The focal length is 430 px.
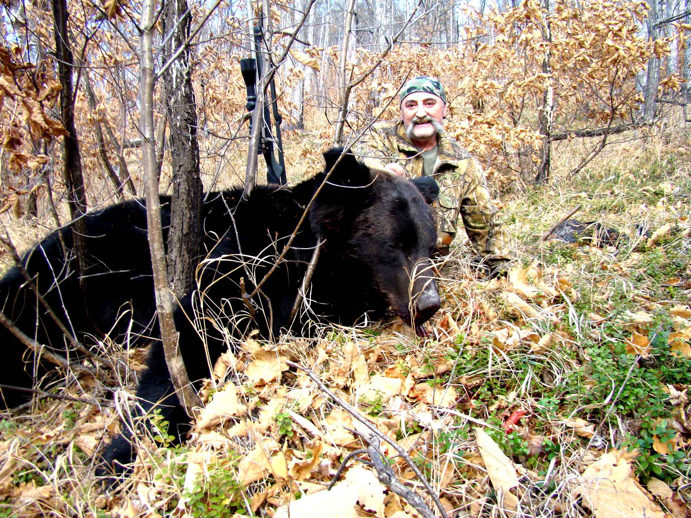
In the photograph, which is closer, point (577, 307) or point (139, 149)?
point (577, 307)

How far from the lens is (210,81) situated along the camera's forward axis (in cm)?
604

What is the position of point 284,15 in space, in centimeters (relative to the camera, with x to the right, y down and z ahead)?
(-199, -796, 1392)

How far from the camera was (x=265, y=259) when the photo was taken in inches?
120

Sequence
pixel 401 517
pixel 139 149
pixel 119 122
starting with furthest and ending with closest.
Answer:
pixel 139 149 → pixel 119 122 → pixel 401 517

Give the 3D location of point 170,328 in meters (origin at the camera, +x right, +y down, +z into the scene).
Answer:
(-0.85, 0.34, 2.07)

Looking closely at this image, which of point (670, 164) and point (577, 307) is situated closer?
point (577, 307)

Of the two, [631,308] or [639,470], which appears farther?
[631,308]

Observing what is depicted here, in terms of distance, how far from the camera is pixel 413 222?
3.12 m

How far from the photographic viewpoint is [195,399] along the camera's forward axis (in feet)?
7.67

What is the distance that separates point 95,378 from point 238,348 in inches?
39.6

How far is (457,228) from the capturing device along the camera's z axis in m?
5.09

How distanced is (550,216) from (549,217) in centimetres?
1

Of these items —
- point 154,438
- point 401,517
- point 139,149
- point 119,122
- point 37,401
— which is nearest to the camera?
point 401,517

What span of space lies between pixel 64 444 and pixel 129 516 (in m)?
0.91

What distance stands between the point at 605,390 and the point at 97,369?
2.96 metres

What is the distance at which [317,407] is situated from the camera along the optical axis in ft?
7.40

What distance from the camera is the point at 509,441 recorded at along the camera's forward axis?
6.25 feet

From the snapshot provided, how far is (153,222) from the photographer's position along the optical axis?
1957 millimetres

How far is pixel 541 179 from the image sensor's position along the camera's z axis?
7055 millimetres

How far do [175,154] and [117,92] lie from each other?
10.5 ft

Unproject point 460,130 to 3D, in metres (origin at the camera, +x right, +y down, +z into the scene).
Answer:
(1.51, -1.70, 5.61)

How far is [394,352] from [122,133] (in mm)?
2873
